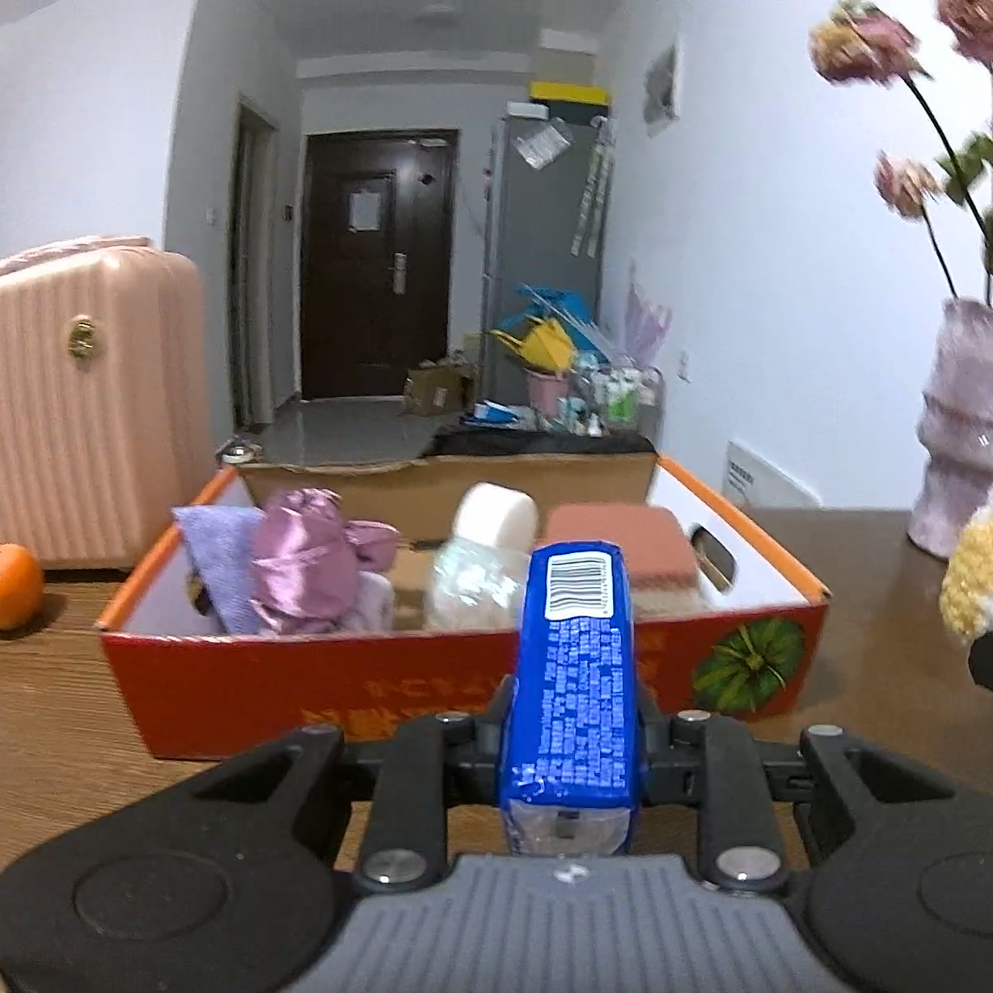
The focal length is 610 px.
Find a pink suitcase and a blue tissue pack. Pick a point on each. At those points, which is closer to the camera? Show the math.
Pink suitcase: pixel (125, 454), depth ≈ 31.8 cm
Blue tissue pack: pixel (570, 764), depth ≈ 10.1 cm
Comparison: 10.1 < 31.8
Answer: blue tissue pack
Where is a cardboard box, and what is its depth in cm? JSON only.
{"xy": [202, 695], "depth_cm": 20.7}
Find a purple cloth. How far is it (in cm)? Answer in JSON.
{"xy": [310, 556], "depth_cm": 25.4}
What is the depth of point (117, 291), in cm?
27.6
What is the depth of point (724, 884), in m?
0.057
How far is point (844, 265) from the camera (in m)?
0.966
